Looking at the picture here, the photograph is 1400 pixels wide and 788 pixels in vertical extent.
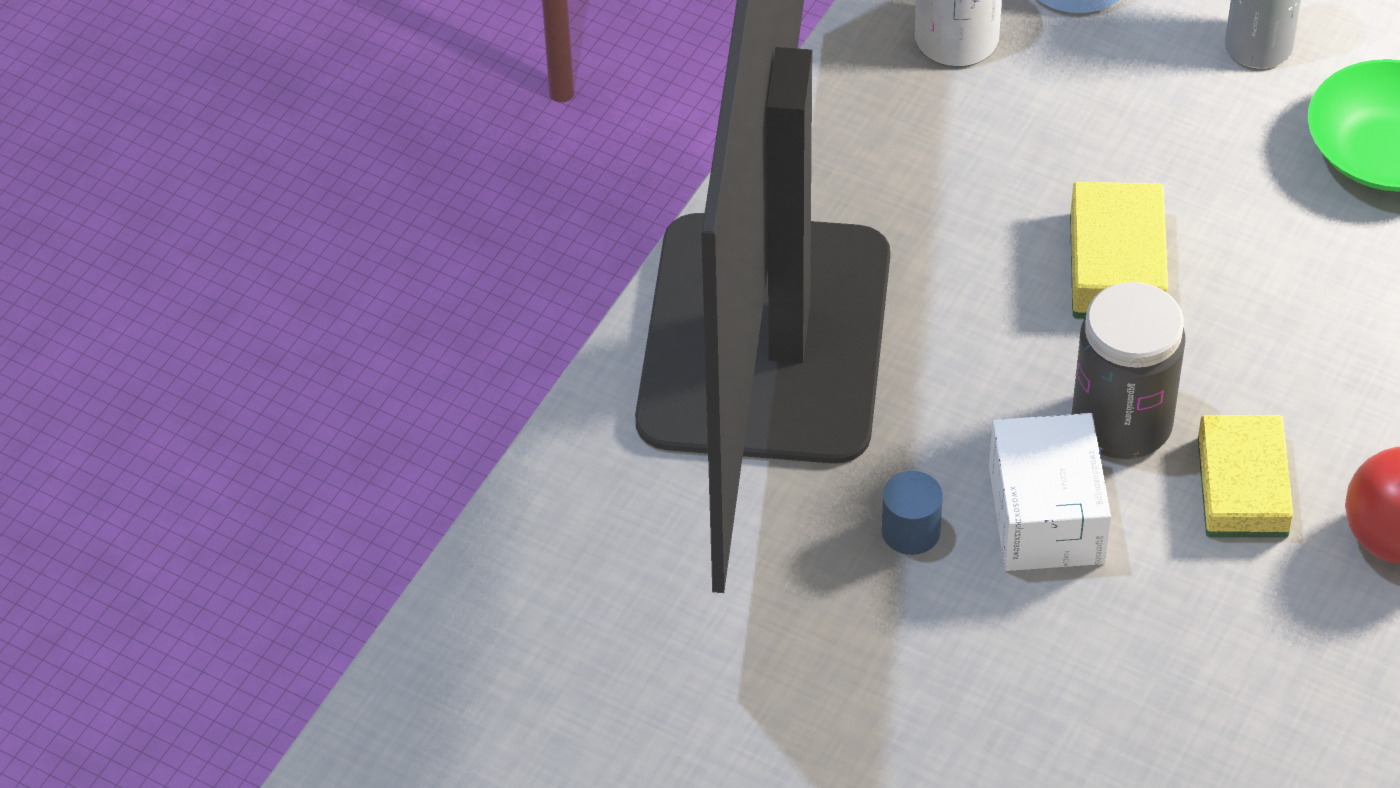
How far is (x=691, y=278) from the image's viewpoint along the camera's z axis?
2.55 meters

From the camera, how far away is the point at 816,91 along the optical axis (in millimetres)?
2674

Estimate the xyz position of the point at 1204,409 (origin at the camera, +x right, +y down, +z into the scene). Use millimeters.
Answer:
(363, 11, 2475)

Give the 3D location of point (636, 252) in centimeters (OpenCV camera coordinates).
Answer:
(-6.8, -15.1, 367.1)

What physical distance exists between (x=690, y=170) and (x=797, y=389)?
1.28 metres

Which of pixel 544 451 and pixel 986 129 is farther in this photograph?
pixel 986 129

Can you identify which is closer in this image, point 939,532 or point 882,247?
point 939,532

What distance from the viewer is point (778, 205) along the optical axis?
236.3 centimetres

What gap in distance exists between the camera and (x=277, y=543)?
135.65 inches

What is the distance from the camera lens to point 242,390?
140.41 inches

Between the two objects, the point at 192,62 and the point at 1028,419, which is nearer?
the point at 1028,419

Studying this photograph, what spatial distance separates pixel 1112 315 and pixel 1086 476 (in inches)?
4.44

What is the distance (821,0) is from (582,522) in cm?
158.1

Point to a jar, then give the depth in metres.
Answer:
[1130, 368], 2.368 metres

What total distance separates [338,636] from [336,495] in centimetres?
17.2

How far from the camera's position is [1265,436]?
2425 millimetres

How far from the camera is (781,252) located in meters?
2.40

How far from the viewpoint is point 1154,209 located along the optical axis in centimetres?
254.3
